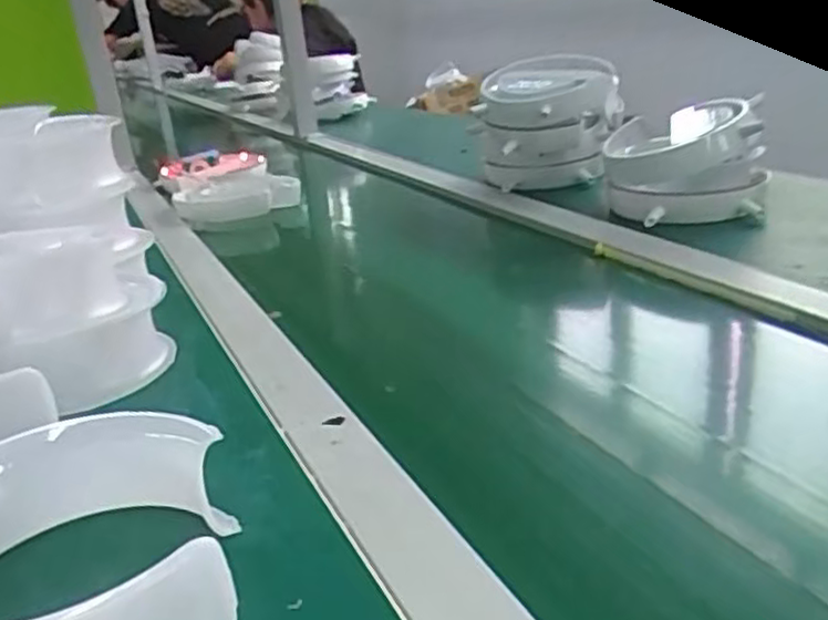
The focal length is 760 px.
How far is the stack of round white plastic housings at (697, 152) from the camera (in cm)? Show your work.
Opposite edges: (604, 172), (771, 172)
True size ≈ 16.6 cm
Apparent size = 771 - 604 = 167 px
Distance = focal length × true size / apparent size = 760 × 16.6 / 167 = 75.5 cm
